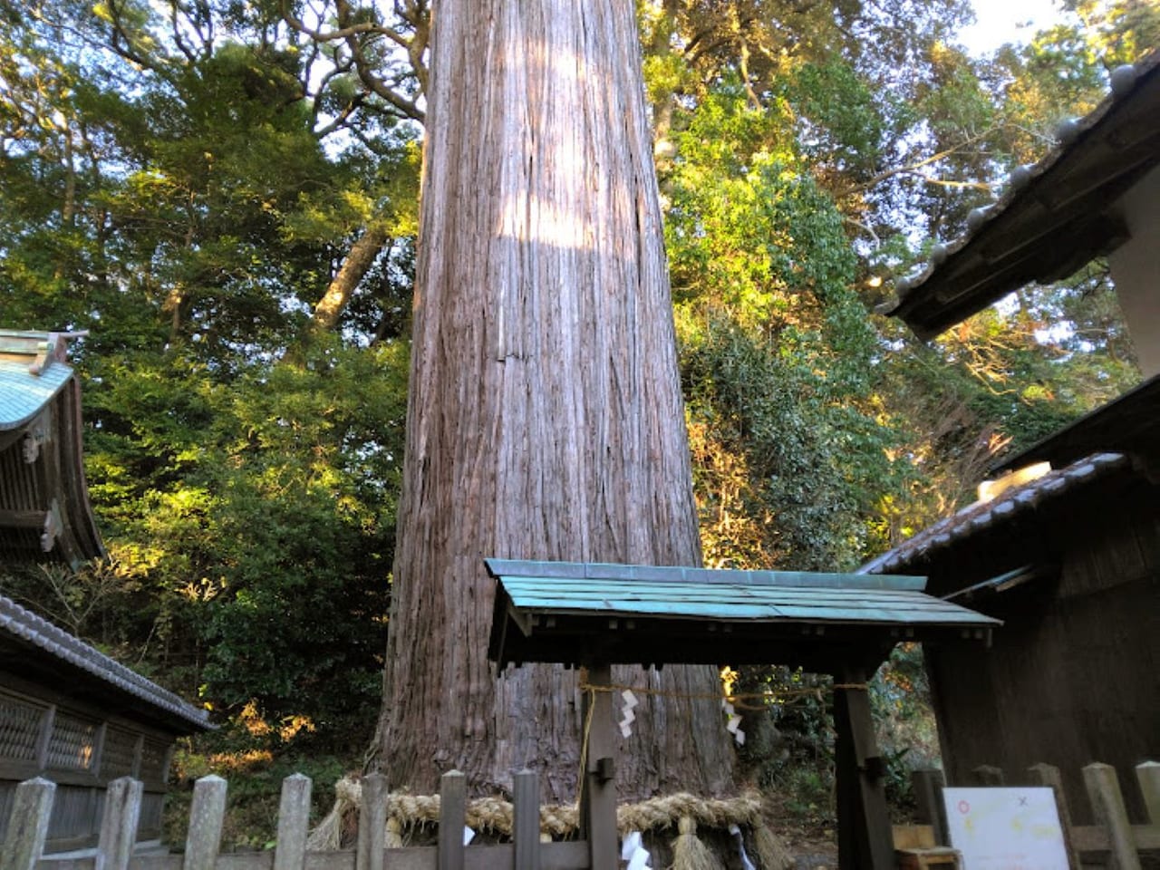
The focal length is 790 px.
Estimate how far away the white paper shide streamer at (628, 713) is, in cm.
257.6
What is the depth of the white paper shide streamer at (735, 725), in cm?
306.8
